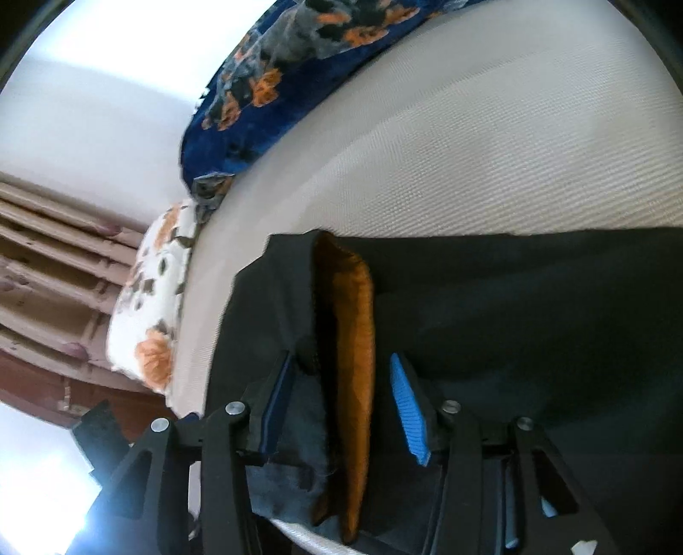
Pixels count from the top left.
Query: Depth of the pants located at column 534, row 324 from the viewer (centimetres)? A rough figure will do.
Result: 8
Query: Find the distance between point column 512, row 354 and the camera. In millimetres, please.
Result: 88
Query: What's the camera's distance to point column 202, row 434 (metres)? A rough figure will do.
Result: 0.06
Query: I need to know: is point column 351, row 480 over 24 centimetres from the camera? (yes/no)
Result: no
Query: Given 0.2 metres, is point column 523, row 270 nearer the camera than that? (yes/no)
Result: yes
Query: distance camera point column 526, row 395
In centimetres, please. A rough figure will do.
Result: 8
